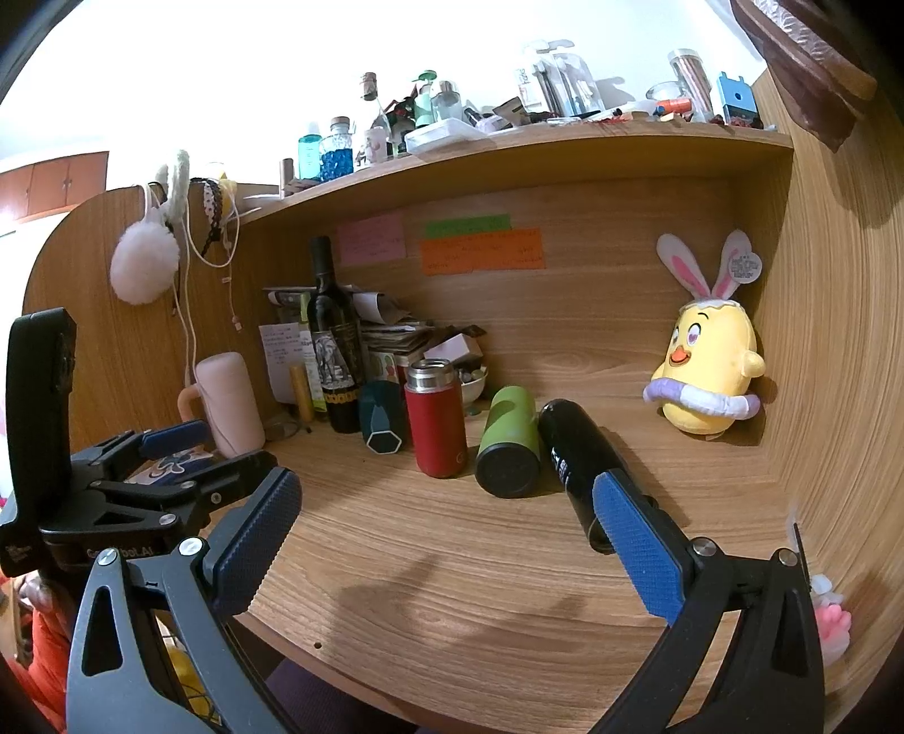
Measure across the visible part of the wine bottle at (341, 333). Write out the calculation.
Real size ≈ 6.8 cm
Edges: (312, 339), (357, 330)
Size in pixels = √((357 - 312)² + (339 - 330)²) = 46 px
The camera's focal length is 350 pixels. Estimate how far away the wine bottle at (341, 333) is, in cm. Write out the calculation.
Depth = focal length × real size / size in pixels = 350 × 6.8 / 46 = 51.7 cm
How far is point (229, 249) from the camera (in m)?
0.478
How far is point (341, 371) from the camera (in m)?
0.494
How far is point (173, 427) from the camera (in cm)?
18.7
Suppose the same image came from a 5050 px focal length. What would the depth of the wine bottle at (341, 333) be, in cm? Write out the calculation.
Depth = focal length × real size / size in pixels = 5050 × 6.8 / 46 = 746.5 cm
